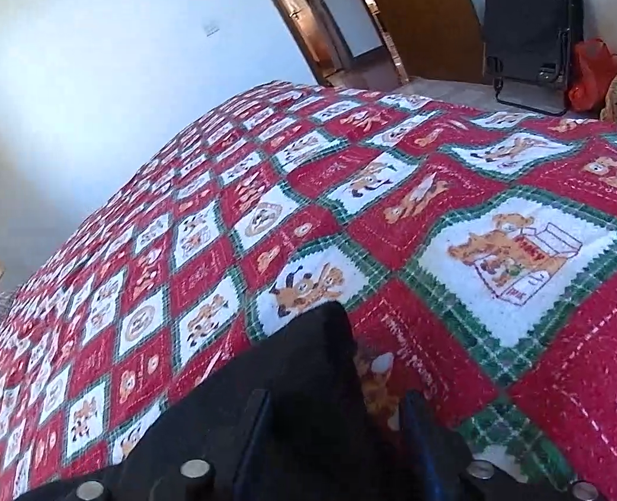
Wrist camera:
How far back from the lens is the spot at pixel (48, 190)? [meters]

2.025

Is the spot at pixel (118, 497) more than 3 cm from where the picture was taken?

yes

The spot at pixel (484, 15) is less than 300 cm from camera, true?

yes

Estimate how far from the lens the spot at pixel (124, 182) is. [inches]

87.6

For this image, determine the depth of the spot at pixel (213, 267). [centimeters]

39.9

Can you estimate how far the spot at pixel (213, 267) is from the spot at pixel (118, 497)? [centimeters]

34.6

